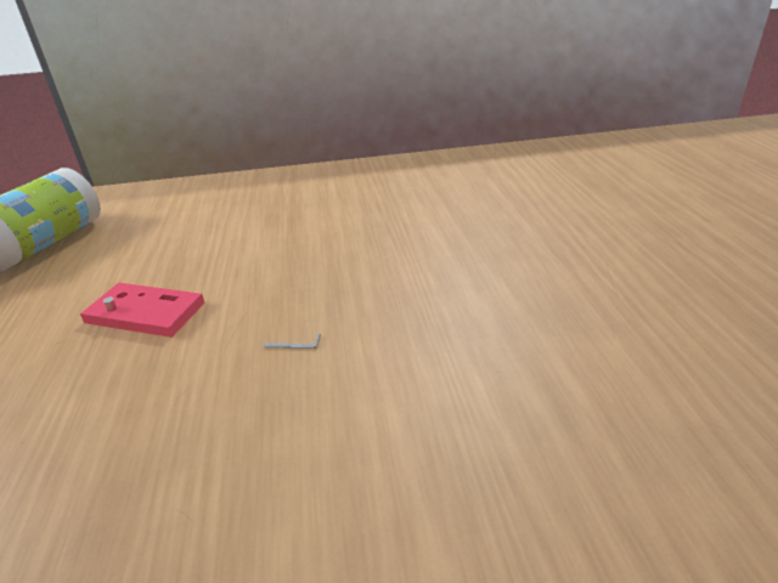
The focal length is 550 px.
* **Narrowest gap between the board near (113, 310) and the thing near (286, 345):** 7.5 centimetres
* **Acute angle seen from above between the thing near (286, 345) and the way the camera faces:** 83°
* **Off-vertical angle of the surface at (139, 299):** 88°
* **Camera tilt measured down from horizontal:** 34°
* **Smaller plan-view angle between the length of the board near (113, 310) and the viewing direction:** 72°
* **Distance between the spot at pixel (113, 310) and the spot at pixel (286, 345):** 14.9 centimetres
